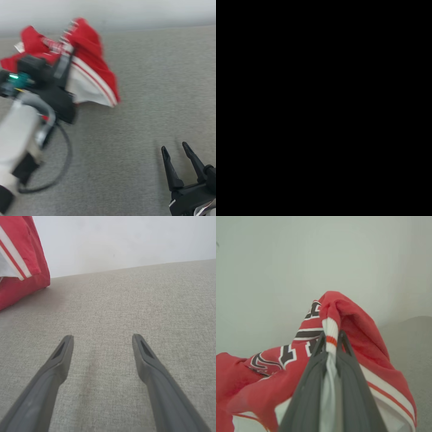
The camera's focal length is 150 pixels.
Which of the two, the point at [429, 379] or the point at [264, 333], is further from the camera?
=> The point at [264, 333].
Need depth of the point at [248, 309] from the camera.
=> 15.4 inches.
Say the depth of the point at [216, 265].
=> 12.9 inches.
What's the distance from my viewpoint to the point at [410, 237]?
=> 20.8 inches.
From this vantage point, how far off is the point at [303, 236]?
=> 15.0 inches.
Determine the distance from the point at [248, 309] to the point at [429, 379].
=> 18.3 inches.
